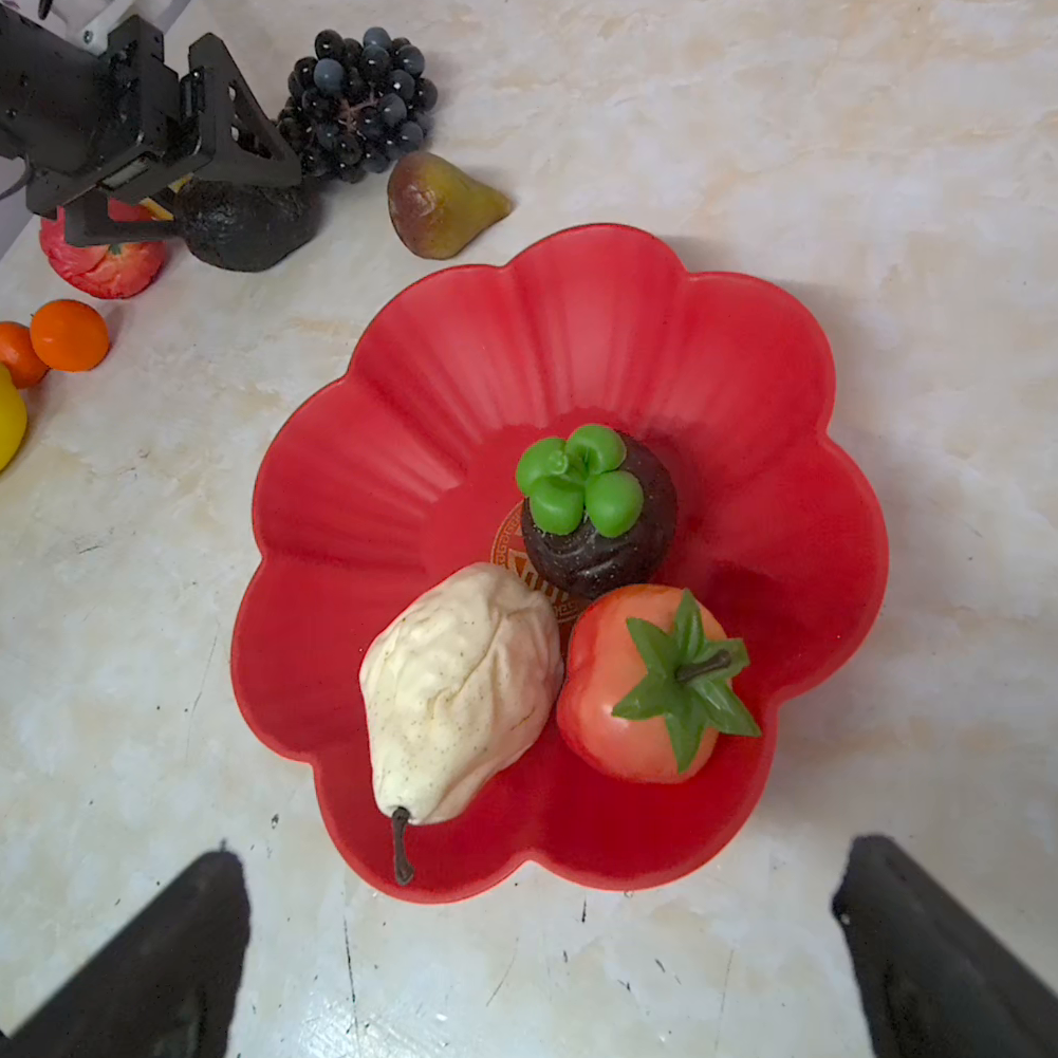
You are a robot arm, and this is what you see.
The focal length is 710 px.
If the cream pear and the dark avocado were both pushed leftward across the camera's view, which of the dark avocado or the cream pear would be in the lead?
the dark avocado

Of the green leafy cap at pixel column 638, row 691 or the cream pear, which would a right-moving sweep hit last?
the green leafy cap

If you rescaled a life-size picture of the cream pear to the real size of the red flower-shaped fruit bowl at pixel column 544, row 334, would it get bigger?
yes

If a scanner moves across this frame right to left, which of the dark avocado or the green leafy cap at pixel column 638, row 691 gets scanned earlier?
the green leafy cap

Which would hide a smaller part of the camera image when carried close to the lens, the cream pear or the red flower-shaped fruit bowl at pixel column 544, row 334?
the cream pear

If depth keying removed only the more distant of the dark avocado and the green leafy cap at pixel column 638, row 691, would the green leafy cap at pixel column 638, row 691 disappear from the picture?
no

